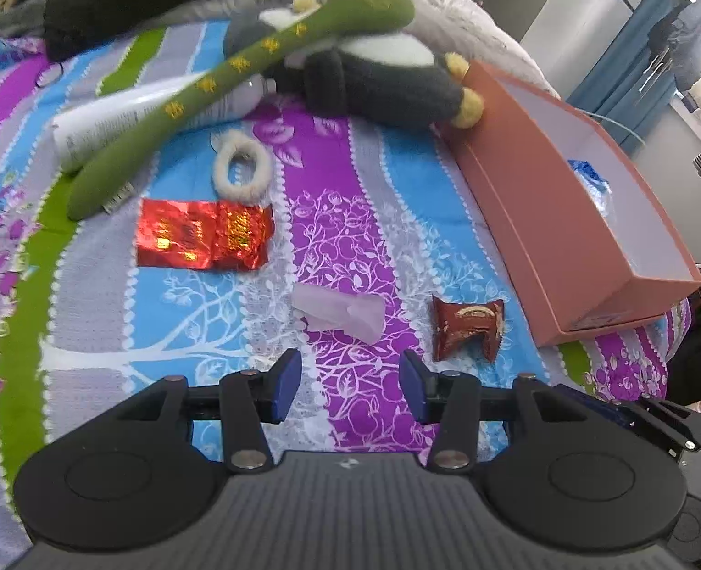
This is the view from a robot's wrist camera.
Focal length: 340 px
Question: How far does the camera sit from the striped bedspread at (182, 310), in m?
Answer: 0.207

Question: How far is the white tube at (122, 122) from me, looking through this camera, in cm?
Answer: 22.7

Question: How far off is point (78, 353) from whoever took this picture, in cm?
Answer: 16.3

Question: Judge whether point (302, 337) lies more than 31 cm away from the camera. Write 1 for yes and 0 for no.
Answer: 0

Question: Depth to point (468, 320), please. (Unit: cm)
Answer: 24.1

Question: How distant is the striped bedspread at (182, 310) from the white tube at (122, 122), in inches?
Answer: 7.2

